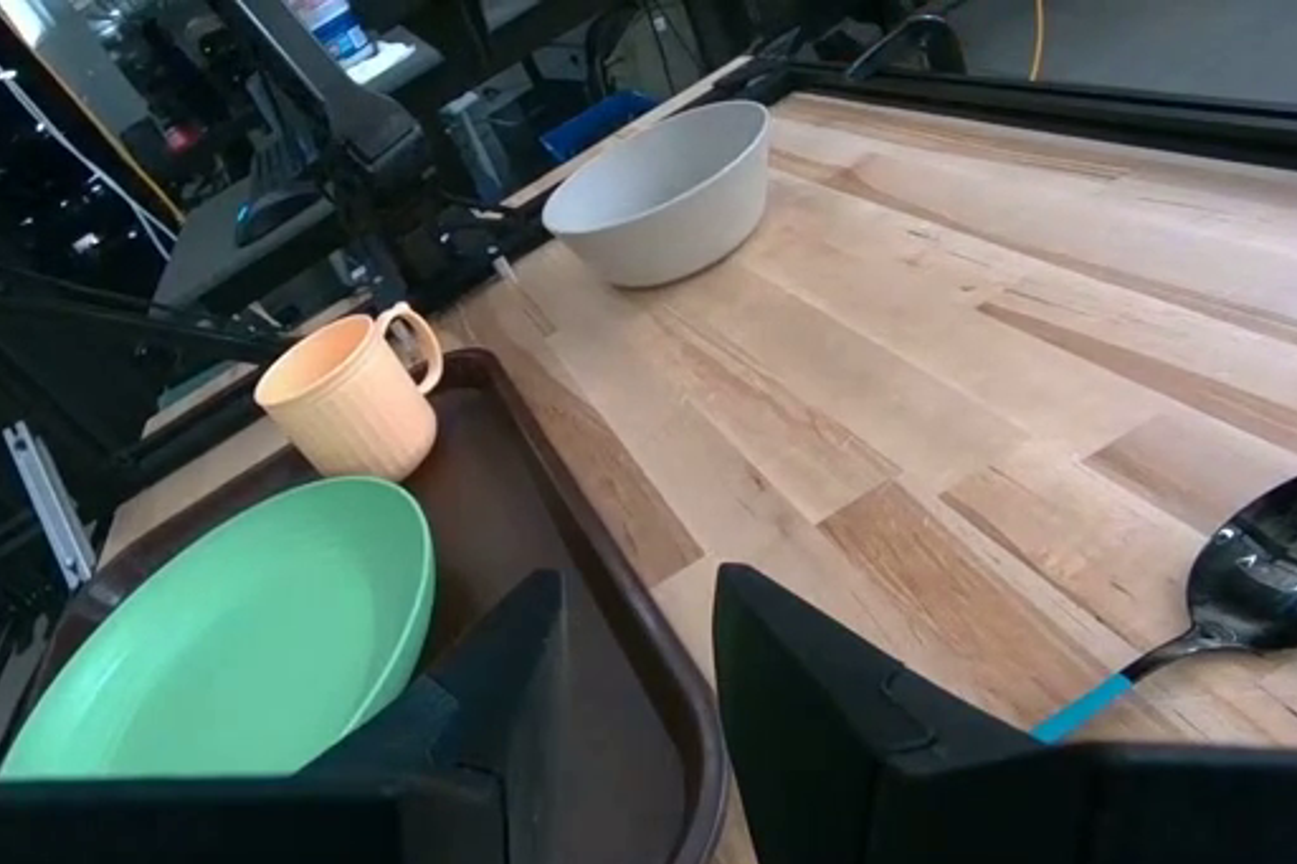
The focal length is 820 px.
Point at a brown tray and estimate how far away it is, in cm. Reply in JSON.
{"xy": [639, 784], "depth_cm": 29.1}
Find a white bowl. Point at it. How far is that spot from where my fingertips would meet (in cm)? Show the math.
Where the fingertips would meet: at (634, 598), depth ≈ 10.9 cm
White bowl: at (697, 211), depth ≈ 51.7 cm
Ahead = object depth - fingertip depth = 51.7 - 10.9 = 40.8 cm
Right of the fingertips ≈ 8.0 cm
Down from the fingertips ≈ -17.5 cm
Straight-line distance = √(ahead² + right² + down²) = √(40.8² + 8.0² + (-17.5)²) = 45.1 cm
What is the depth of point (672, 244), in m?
0.534
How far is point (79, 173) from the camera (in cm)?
346.5
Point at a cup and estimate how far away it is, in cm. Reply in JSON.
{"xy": [335, 391], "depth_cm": 47.8}
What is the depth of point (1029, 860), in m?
0.044
